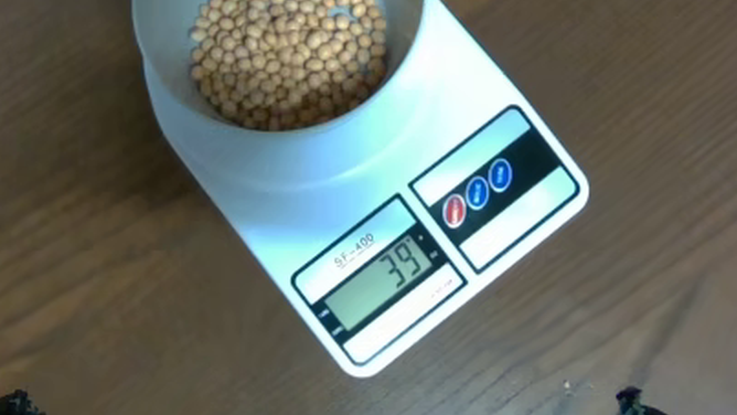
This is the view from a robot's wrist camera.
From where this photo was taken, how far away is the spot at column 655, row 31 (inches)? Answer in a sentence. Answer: In this image, the depth of the spot at column 655, row 31 is roughly 13.0 inches.
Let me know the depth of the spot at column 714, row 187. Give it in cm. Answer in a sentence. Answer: The camera is separated from the spot at column 714, row 187 by 31.6 centimetres.
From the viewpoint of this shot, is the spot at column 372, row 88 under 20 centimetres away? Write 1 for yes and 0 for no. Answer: 0
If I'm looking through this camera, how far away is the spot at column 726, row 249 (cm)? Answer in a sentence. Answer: Measured from the camera, the spot at column 726, row 249 is 31.0 centimetres away.
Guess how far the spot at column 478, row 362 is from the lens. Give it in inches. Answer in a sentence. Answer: From the lens, the spot at column 478, row 362 is about 11.7 inches away.
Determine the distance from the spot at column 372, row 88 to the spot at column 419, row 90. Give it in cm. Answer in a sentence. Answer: The vector from the spot at column 372, row 88 to the spot at column 419, row 90 has a length of 3.1 centimetres.
